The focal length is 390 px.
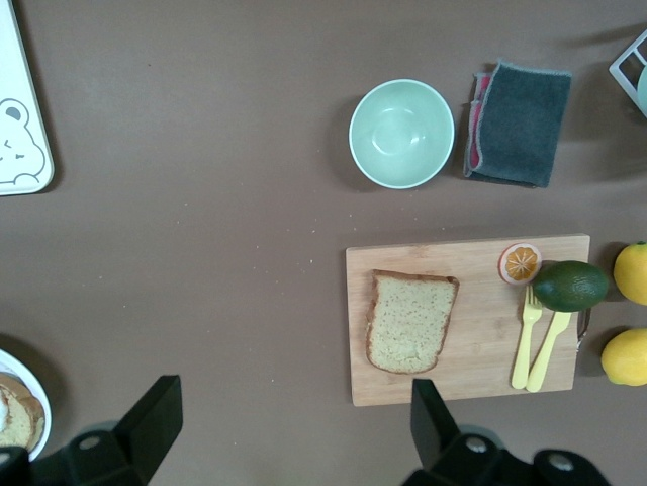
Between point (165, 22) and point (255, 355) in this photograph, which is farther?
point (255, 355)

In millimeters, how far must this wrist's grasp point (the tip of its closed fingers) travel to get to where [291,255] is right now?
367

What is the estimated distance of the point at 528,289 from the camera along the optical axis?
530 millimetres

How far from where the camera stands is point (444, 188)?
51.0 cm

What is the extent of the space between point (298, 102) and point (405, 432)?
1.655 ft

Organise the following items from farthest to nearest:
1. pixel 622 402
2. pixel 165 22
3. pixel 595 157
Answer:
pixel 622 402 > pixel 595 157 > pixel 165 22

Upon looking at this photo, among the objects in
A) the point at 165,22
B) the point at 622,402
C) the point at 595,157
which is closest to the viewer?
the point at 165,22

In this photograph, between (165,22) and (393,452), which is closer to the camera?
(165,22)

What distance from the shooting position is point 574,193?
1.695 ft

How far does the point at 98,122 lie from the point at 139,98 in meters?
0.06

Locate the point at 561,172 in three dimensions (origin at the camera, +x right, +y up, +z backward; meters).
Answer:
(0.309, 0.094, -0.510)

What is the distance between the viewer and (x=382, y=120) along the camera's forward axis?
0.47 meters

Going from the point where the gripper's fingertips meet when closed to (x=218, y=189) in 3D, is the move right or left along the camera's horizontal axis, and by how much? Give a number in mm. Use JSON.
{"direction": "left", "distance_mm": 126}

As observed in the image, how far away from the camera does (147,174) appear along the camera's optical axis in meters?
0.49

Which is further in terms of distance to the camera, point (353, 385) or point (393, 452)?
point (393, 452)

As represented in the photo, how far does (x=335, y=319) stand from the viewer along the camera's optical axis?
1.808 feet

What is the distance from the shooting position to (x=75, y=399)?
0.57m

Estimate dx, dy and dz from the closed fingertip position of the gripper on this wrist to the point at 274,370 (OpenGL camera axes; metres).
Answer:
(-0.064, -0.122, -0.403)

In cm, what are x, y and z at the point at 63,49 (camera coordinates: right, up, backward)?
(-30.9, 23.0, -45.6)

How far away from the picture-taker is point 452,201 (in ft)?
1.69

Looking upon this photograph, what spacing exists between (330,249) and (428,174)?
0.16 m

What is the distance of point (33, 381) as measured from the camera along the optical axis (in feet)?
1.73

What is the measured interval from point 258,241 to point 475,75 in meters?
0.34

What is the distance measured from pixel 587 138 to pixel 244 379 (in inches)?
22.43

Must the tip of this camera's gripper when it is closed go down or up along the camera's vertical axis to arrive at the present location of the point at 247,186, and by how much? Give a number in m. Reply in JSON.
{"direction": "up", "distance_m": 0.134}

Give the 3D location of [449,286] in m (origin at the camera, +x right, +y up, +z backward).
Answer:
(0.162, -0.054, -0.512)

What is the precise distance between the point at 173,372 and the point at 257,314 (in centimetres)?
15.3
